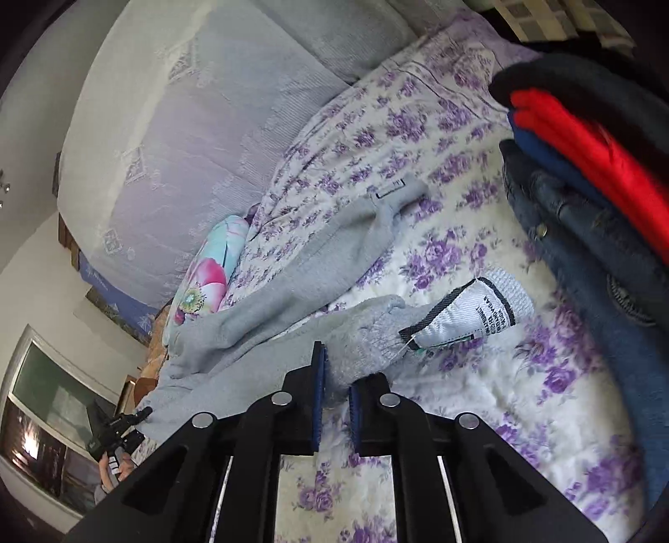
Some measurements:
The distance of pixel x=317, y=69 from the white care label at pixel x=468, y=318 is about 68 cm.
In the depth comparison of pixel x=231, y=163 and pixel x=297, y=392, the closer one is pixel x=297, y=392.
The real-world distance between pixel x=231, y=163 and pixel x=190, y=139 is approximately 18 cm.
Of pixel x=317, y=69 and the white care label at pixel x=468, y=318, the camera is farther from pixel x=317, y=69.
Pixel x=190, y=139 is at a depth of 65 cm.
Pixel x=358, y=134 has a depth from the camera of 50 cm.
Pixel x=173, y=284 lies at roughly 113 cm from the camera.
Pixel x=199, y=179 lies at roughly 76 cm from the camera.
